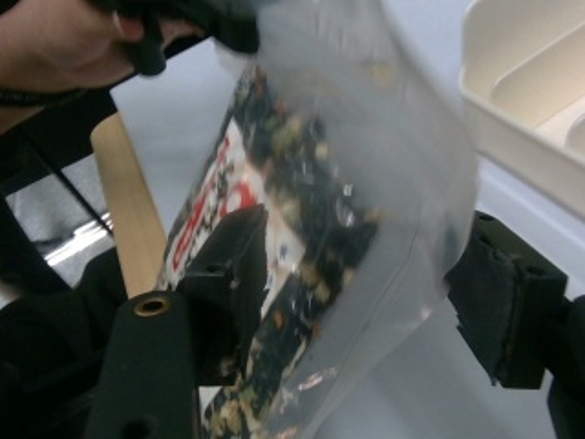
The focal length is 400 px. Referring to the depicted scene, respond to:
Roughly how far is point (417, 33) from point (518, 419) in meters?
0.352

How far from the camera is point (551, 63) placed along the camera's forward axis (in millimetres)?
237

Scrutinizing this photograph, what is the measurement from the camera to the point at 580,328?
60mm

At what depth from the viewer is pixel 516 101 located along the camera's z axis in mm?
244

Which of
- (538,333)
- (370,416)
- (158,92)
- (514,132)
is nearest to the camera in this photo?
(538,333)

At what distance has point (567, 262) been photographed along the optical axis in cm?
21.1

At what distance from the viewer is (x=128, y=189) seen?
1.323ft

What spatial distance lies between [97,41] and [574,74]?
0.982 feet

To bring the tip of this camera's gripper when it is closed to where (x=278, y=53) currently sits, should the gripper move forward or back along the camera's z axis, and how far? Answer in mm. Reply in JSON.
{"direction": "forward", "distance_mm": 63}

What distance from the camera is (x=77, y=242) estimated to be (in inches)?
51.50

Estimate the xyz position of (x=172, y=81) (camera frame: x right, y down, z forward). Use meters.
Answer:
(-0.143, -0.166, 0.484)

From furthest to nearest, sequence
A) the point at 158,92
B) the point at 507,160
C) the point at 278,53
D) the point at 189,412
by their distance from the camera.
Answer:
1. the point at 158,92
2. the point at 507,160
3. the point at 278,53
4. the point at 189,412

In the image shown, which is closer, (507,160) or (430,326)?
(430,326)

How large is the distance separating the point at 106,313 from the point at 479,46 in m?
0.338

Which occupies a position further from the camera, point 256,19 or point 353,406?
point 353,406

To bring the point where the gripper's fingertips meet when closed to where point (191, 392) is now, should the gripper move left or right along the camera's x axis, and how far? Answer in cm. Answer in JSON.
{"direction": "left", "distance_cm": 2.8}

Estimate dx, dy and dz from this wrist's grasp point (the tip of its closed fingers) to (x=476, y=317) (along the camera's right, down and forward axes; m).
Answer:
(0.024, 0.015, -0.028)

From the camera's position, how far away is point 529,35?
0.843 feet

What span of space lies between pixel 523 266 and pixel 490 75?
238 mm

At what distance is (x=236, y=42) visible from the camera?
0.618 feet

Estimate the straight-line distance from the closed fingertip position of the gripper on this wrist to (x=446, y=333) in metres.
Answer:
0.131

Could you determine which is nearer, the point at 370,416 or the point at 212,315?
the point at 212,315

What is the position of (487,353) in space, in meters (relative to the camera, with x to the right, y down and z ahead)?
(0.040, 0.027, 0.079)

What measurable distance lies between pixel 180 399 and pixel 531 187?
10.27 inches

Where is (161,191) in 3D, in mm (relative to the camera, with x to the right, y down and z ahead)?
(-116, -25, 363)

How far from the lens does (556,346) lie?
0.066 metres

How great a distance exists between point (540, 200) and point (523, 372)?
0.203m
